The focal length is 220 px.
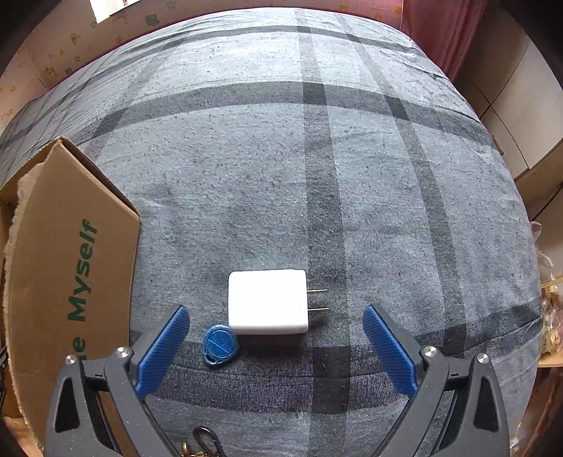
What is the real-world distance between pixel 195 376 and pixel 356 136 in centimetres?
26.6

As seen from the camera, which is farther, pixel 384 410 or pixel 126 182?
pixel 126 182

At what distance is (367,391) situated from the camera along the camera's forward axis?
12.5 cm

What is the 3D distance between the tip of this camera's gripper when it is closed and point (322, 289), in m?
0.039

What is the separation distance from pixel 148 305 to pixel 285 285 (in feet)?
0.368

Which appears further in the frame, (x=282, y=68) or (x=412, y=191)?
(x=282, y=68)

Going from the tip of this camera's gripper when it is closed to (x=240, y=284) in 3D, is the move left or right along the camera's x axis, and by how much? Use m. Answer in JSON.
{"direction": "left", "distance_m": 0.025}

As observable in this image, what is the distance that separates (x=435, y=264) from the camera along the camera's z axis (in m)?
0.153

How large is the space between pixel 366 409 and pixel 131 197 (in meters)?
0.282

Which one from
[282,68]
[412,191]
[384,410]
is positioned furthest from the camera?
[282,68]

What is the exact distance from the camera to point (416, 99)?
22.9cm

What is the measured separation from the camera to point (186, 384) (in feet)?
0.429

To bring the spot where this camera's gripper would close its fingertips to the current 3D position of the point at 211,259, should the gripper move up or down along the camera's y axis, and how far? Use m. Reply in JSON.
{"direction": "up", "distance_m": 0.025}

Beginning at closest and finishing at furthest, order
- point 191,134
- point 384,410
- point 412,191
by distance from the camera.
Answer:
point 384,410, point 412,191, point 191,134

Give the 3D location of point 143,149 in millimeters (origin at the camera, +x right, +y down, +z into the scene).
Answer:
(-154, -109, 198)

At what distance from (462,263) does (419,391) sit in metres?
0.171

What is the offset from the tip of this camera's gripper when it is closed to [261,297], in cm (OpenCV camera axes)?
(-1.1, -0.3, 0.3)

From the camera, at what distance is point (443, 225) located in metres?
0.165

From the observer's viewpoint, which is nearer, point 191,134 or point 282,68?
point 191,134

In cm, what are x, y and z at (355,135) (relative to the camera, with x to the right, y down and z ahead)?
(8.2, -11.5, 19.8)

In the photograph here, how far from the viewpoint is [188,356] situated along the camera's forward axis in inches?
5.43

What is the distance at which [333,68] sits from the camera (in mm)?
245

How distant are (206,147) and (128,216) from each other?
102 millimetres

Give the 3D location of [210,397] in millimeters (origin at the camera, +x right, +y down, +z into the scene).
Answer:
(-51, 115, 128)

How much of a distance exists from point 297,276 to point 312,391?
8.7 cm

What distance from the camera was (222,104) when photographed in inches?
8.50

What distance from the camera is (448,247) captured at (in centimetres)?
15.8
